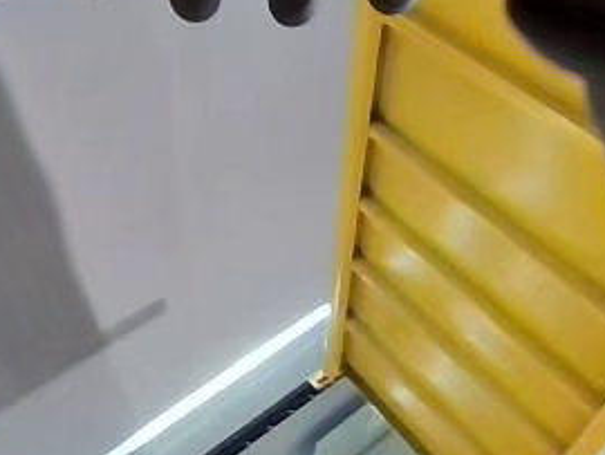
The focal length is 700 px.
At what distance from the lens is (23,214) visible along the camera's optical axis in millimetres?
983

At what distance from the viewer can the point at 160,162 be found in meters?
1.099

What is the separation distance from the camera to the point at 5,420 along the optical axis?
128.6 centimetres

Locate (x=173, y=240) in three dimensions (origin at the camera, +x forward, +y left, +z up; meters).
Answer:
(1.258, 0.235, -0.024)

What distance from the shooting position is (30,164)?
93.0 centimetres

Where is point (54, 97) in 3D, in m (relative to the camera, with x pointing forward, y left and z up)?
(0.883, 0.322, 0.169)

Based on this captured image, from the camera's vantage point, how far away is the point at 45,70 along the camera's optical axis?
33.41 inches

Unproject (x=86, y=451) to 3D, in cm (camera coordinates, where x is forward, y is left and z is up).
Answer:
(156.2, 48.5, -50.1)

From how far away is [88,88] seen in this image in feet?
2.987

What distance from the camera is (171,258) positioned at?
4.249 ft

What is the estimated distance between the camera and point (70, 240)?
1081 millimetres

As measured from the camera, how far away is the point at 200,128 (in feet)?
3.649

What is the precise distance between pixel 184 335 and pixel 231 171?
0.449m
